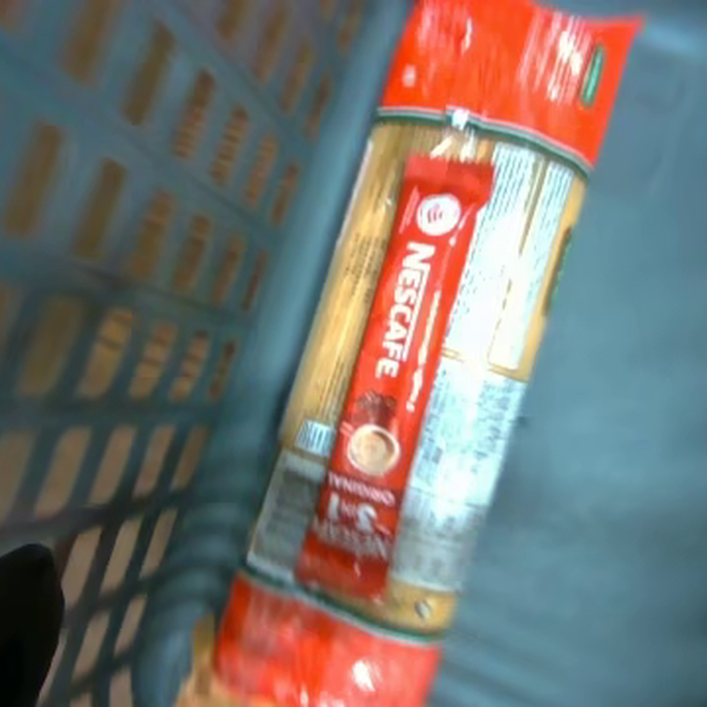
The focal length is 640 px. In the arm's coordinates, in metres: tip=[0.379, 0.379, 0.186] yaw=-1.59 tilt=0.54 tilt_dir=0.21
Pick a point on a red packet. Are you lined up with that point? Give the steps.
Red packet: at (446, 187)
Where the gripper would land: (430, 479)
Error right in the image ≈ 0.006 m
Error up in the image ≈ 0.101 m
Image right, in the arm's axes = (cos(yaw), sin(yaw)) = (cos(-1.59), sin(-1.59)) = (-0.019, -1.000)
Image up, in the arm's axes = (-sin(yaw), cos(yaw)) = (1.000, -0.019)
Move = error right × image right + error up × image up = 0.006 × (-0.019, -1.000) + 0.101 × (1.000, -0.019) = (0.101, -0.008) m
Goal = tip + move = (0.379, 0.379) + (0.101, -0.008) = (0.480, 0.371) m
Length of the move = √(0.101² + (-0.008)²) = 0.101 m
Lined up (within 0.02 m)? 0.101 ≥ 0.02, so no
